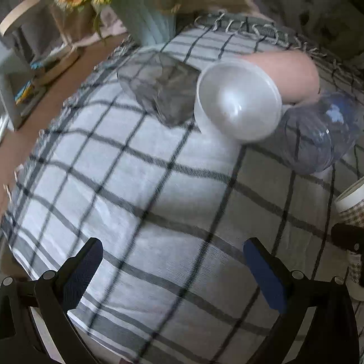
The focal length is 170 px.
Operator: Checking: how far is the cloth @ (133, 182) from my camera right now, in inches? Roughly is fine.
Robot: About 6 inches from the camera.
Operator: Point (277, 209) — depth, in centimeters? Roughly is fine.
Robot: Approximately 14 centimeters.
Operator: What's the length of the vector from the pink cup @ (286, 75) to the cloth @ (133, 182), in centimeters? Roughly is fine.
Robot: Roughly 20 centimeters in a straight line.
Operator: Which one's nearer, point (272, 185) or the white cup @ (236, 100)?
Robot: The white cup @ (236, 100) is the nearer one.
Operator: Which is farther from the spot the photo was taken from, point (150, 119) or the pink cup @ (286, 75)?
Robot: The more distant is point (150, 119).
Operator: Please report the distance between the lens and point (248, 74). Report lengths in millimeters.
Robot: 107 millimeters or so.
